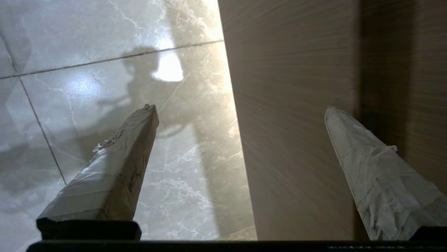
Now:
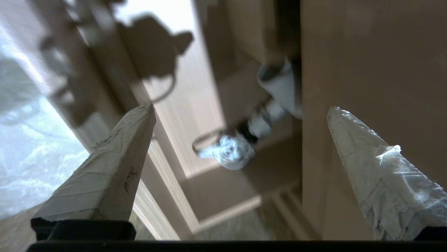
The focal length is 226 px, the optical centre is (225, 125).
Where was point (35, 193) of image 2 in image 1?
out of view
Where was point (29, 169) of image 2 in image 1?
out of view
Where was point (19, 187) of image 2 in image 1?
out of view
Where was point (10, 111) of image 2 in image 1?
[9, 200]
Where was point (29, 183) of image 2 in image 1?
out of view
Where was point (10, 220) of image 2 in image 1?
out of view
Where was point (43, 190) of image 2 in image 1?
out of view
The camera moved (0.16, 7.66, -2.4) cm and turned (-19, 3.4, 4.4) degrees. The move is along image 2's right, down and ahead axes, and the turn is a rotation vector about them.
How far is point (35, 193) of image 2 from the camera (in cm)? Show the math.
Match in image 1: out of view, so can't triangulate
Depth by eye ≈ 68.9 cm
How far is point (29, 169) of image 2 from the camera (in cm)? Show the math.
Match in image 1: out of view, so can't triangulate
Depth by eye ≈ 65.1 cm
